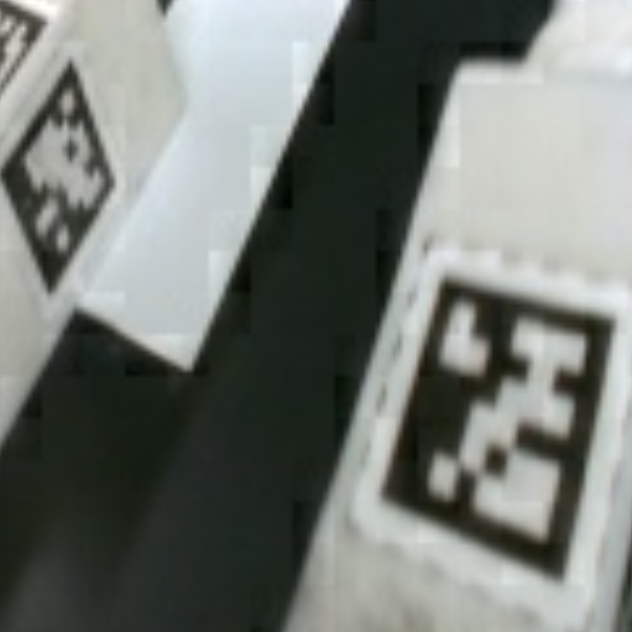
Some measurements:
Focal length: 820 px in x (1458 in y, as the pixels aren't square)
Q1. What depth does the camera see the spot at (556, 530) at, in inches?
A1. 3.4 in

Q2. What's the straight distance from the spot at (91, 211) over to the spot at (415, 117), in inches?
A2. 2.7 in

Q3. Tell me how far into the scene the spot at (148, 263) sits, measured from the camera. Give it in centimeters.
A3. 17.0 cm

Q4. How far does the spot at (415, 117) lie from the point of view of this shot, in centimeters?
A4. 16.3 cm

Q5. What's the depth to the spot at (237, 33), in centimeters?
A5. 19.3 cm

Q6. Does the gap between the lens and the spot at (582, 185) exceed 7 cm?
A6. Yes

